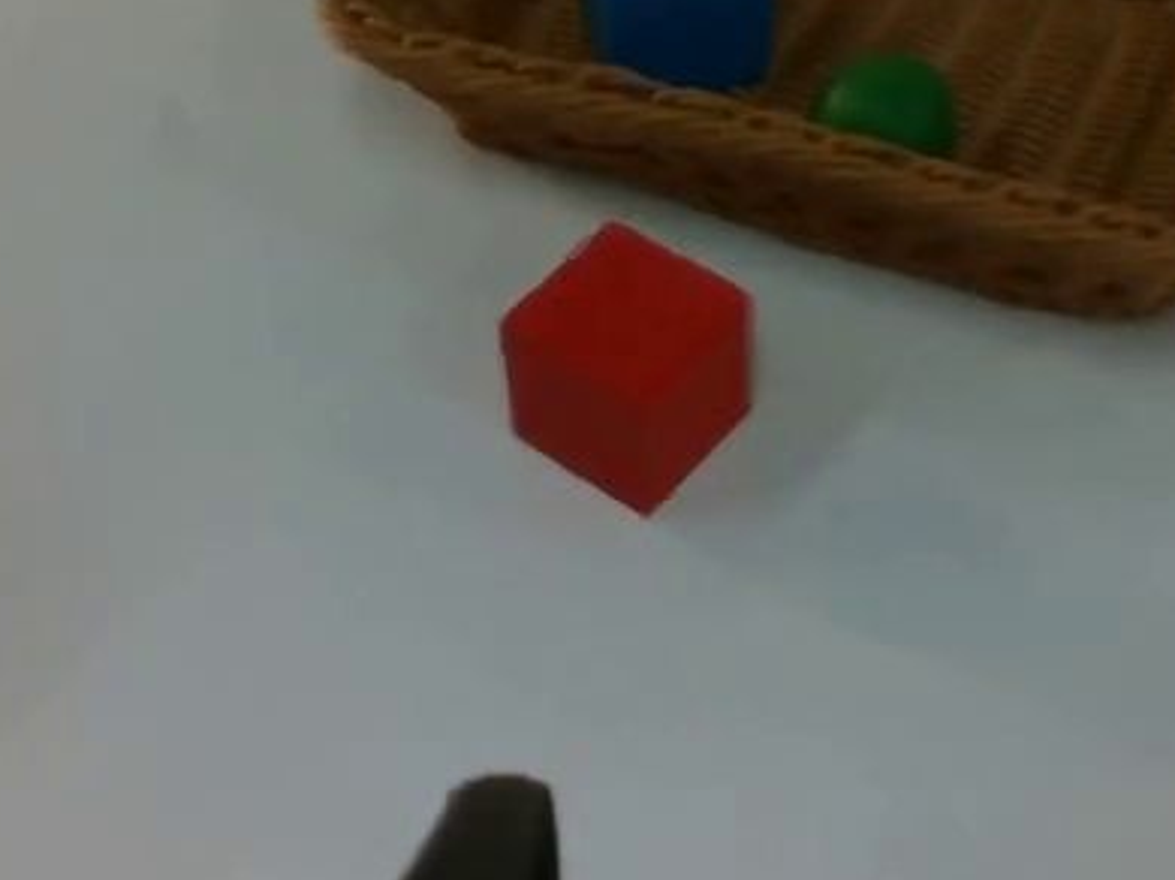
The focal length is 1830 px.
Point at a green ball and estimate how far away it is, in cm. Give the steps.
Location: (890, 97)
Edge pixels: (833, 81), (955, 115)
Span in pixels = sqrt((955 - 833)^2 + (115 - 81)^2) = 127 px
Actual span ≈ 3.6 cm
Depth = focal length * actual span / span in pixels = 1830 * 3.6 / 127 = 51.9 cm
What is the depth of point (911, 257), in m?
0.535
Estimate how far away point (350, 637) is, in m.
0.470
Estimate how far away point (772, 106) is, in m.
0.578
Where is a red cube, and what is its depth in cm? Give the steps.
Location: (628, 354)
Edge pixels: (527, 294), (730, 429)
Span in pixels = sqrt((730 - 527)^2 + (429 - 294)^2) = 244 px
Actual span ≈ 6.8 cm
Depth = focal length * actual span / span in pixels = 1830 * 6.8 / 244 = 51.0 cm
